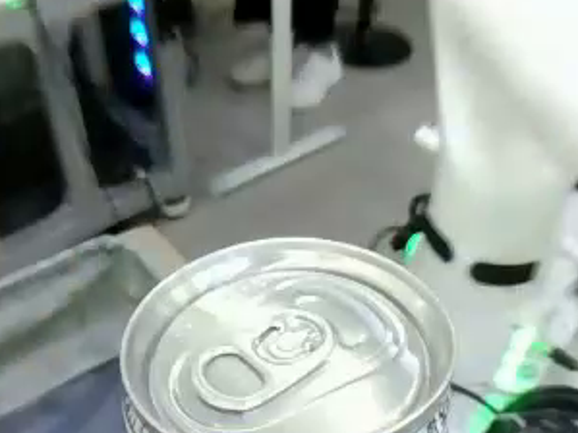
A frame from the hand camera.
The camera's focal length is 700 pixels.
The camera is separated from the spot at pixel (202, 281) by 0.13 m.
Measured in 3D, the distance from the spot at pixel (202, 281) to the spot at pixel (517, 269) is 0.45 m.
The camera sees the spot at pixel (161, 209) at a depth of 1.88 m.
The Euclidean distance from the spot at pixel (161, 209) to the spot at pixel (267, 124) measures 0.51 m.
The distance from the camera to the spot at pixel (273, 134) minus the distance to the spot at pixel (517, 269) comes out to 1.49 m.
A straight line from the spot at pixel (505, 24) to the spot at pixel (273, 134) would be 1.62 m long.
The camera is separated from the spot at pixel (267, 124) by 2.21 m.
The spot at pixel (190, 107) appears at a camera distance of 2.29 m.
